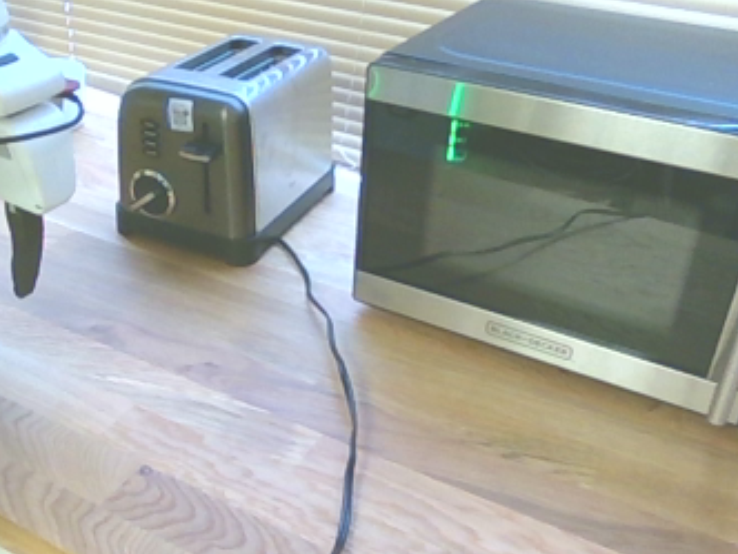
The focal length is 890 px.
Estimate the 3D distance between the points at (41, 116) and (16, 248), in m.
0.122
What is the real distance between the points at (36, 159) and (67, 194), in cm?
4.2
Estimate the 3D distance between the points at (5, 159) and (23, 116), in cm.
4.2
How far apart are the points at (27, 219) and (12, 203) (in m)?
0.017
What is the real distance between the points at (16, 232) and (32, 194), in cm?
5.8
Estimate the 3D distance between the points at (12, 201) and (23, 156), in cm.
6.3
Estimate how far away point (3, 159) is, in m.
0.647
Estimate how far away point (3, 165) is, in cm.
65.0
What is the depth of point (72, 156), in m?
0.650
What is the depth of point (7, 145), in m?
0.641
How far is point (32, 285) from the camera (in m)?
0.730
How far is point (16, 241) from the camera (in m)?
0.695
